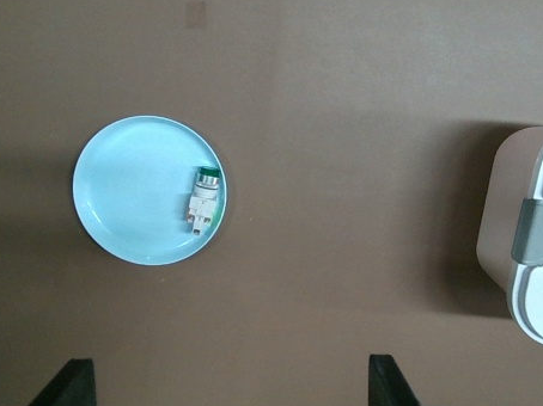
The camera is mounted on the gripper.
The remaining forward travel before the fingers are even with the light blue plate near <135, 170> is 41 cm.
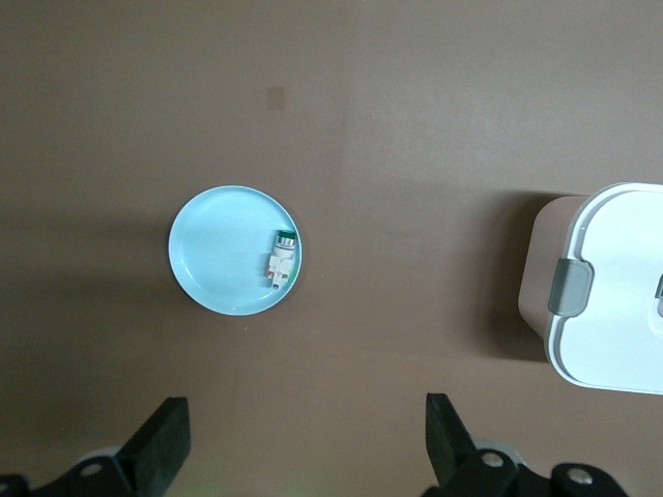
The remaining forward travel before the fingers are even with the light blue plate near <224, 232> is 41 cm.
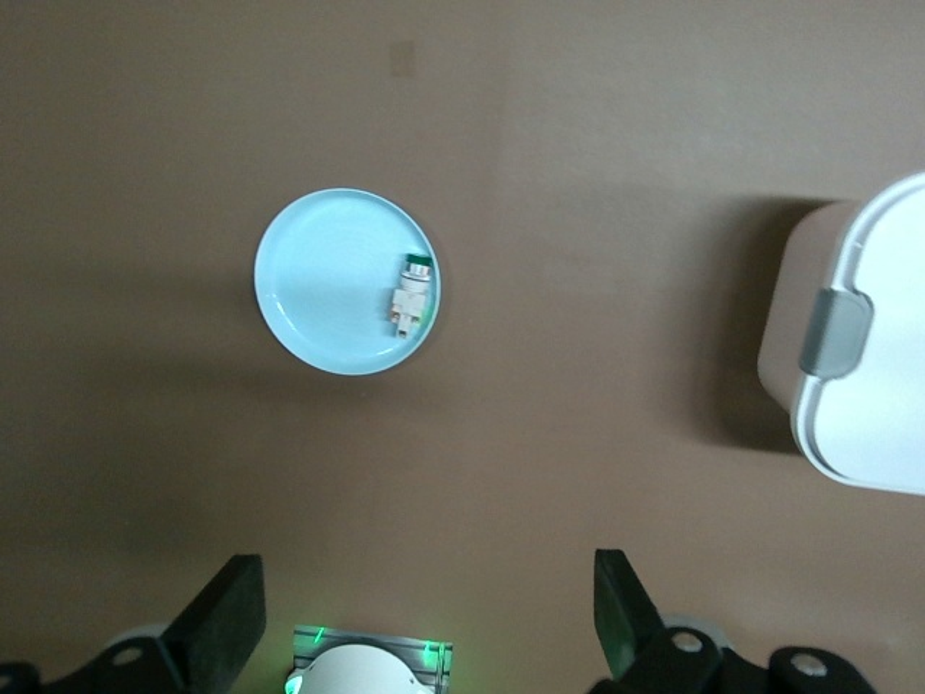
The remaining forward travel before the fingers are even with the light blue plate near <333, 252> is 41 cm.
